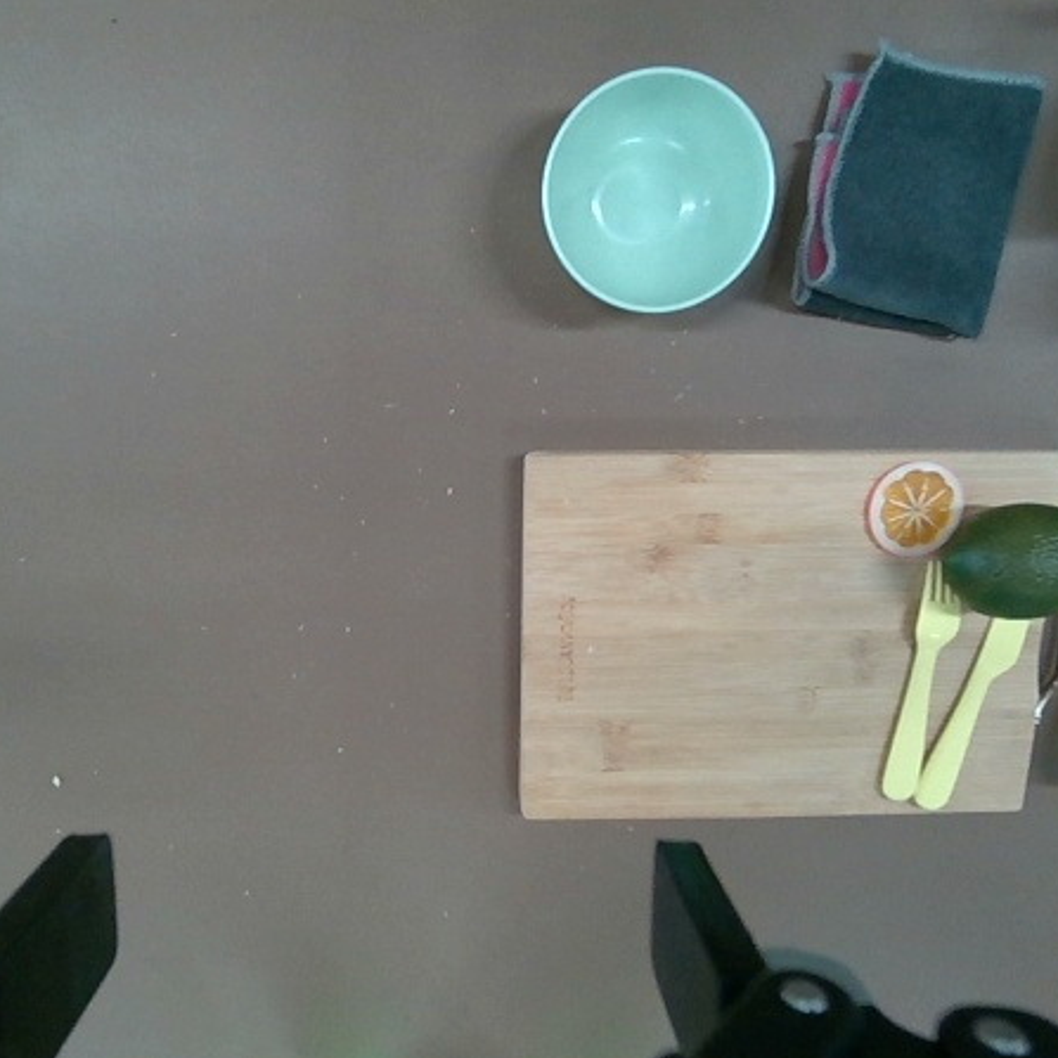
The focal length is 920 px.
Please work out how wide the green bowl at column 661, row 164 is.
[a] 20.2 centimetres
[b] 11.9 centimetres
Answer:
b
Need depth of the green bowl at column 661, row 164 from the camera.
[a] 50.0 centimetres
[b] 101.3 centimetres
Answer:
a
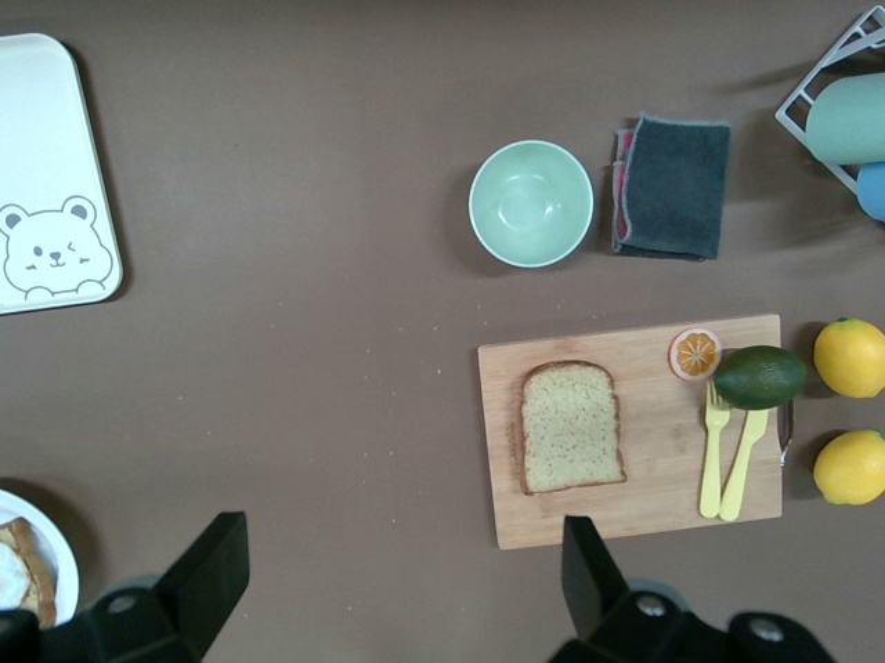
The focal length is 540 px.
Need depth of the cutting board at column 661, row 406 from the camera.
[a] 16.5 centimetres
[b] 58.9 centimetres
[c] 31.1 centimetres
Answer:
b
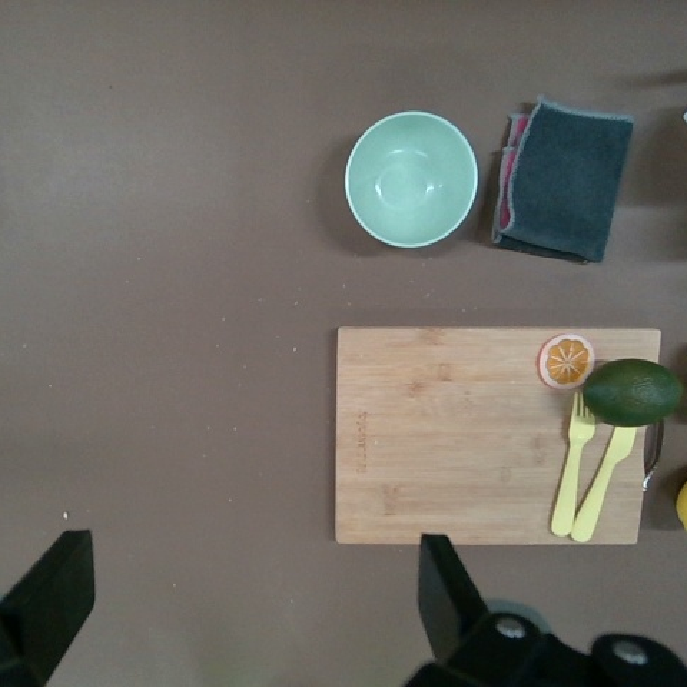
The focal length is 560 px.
Need depth of the green bowl at column 411, row 171 from the camera.
[a] 92.5 centimetres
[b] 53.8 centimetres
Answer:
b
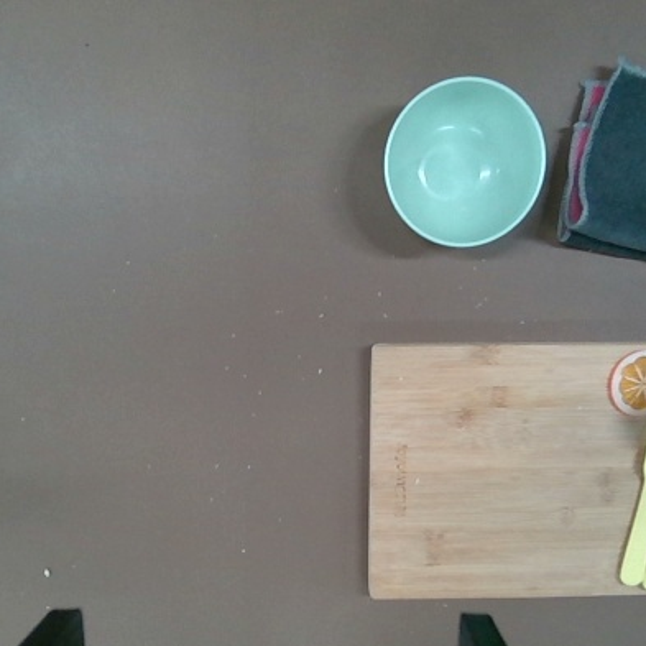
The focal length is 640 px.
Need depth of the cutting board at column 507, row 456 from the camera.
[a] 31.1 centimetres
[b] 102.0 centimetres
[c] 184.6 centimetres
[d] 56.3 centimetres
Answer:
d
